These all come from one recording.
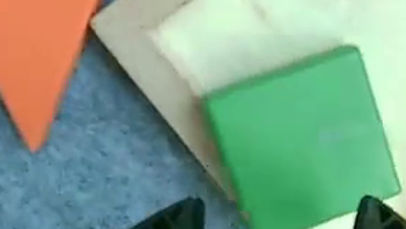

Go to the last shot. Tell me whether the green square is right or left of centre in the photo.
right
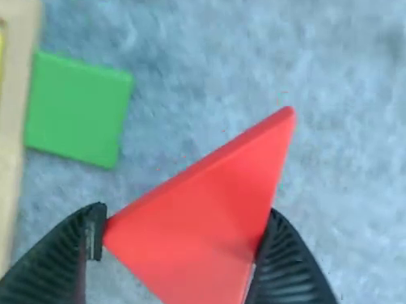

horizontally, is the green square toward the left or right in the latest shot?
left
